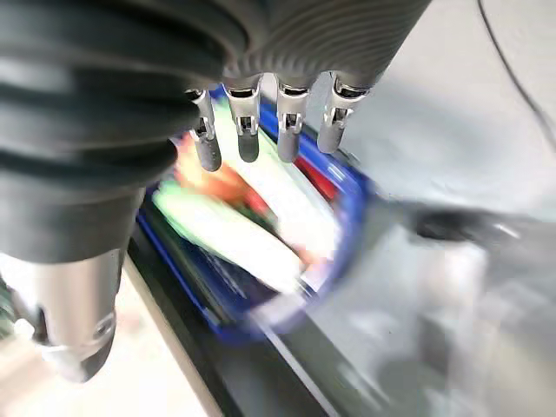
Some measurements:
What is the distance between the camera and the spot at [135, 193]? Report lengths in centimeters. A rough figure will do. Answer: About 7 cm.
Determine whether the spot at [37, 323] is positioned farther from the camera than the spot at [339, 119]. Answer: No.
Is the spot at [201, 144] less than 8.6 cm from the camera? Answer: No.
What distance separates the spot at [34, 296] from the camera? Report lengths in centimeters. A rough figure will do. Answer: About 6 cm.
